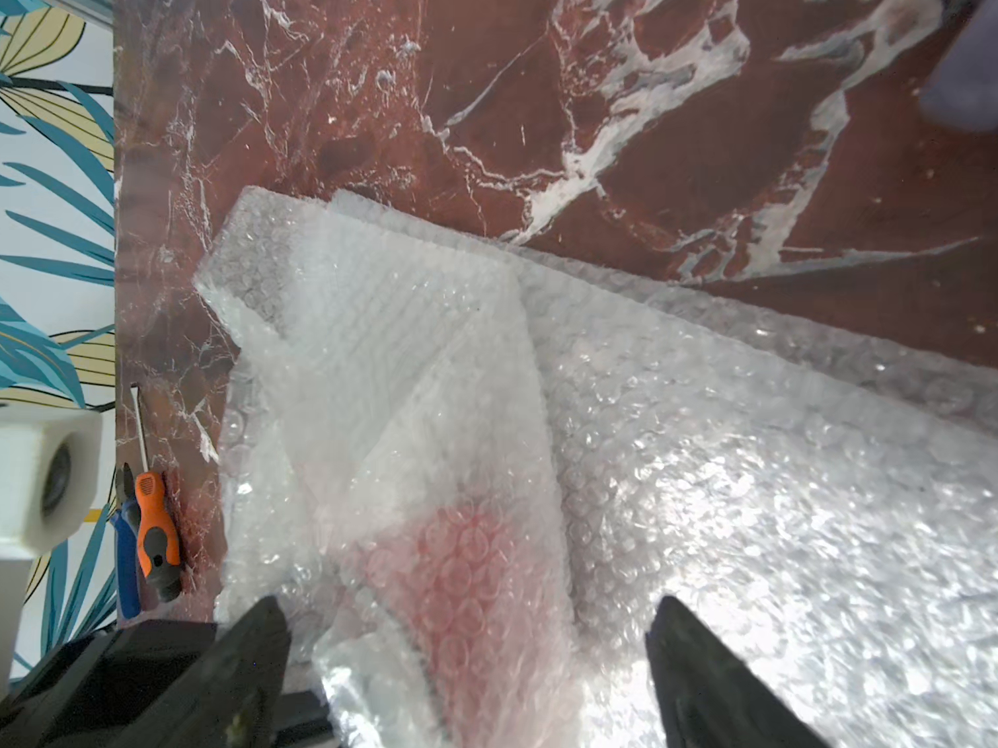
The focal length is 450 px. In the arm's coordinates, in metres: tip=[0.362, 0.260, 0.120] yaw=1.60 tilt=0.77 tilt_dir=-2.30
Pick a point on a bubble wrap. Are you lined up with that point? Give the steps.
Bubble wrap: at (882, 551)
Spot straight below the gripper: (613, 511)
Offset right in the image ~ 0.079 m
Offset up in the image ~ 0.002 m
Image right, in the arm's axes = (cos(yaw), sin(yaw)) = (cos(1.60), sin(1.60)) = (-0.029, 1.000)
Image up, in the arm's axes = (-sin(yaw), cos(yaw)) = (-1.000, -0.029)
Move = offset right * image right + offset up * image up = 0.079 * (-0.029, 1.000) + 0.002 * (-1.000, -0.029) = (-0.004, 0.079) m
Target = tip + move = (0.362, 0.260) + (-0.004, 0.079) = (0.358, 0.339) m
Length of the move = sqrt((-0.004)**2 + 0.079**2) = 0.079 m
Lined up (within 0.02 m)? 0.079 >= 0.02, so no
